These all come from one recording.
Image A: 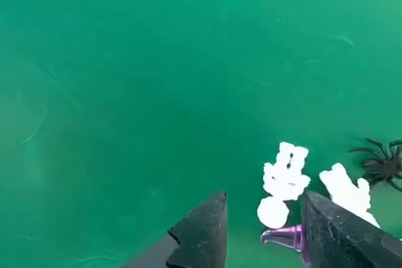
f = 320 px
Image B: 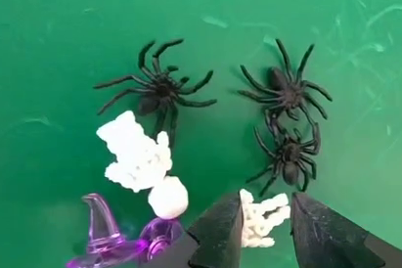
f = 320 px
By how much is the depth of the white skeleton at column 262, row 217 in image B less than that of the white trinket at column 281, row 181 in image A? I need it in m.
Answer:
0.021
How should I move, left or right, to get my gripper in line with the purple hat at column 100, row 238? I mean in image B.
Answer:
left
